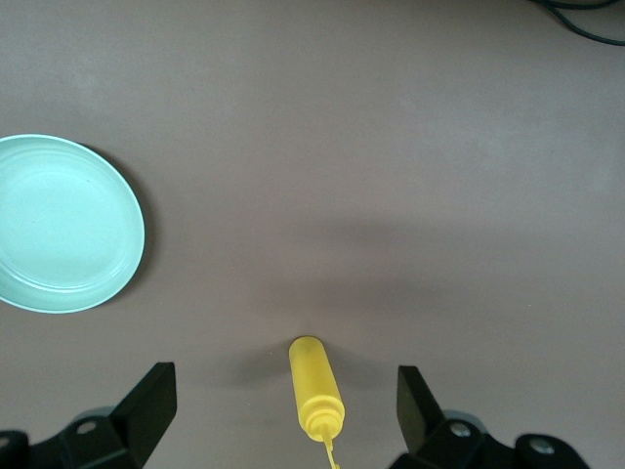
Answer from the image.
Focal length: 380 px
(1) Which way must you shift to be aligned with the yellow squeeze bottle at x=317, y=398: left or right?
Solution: Relative to the gripper, the yellow squeeze bottle at x=317, y=398 is on the right.
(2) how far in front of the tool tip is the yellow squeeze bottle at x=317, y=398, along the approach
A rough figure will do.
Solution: The forward distance from the fingertips along the gripper's axis to the yellow squeeze bottle at x=317, y=398 is 8 in.
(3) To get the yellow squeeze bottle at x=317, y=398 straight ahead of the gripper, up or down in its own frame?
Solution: To aim directly at the yellow squeeze bottle at x=317, y=398, the end effector must shift, in its own frame, down.
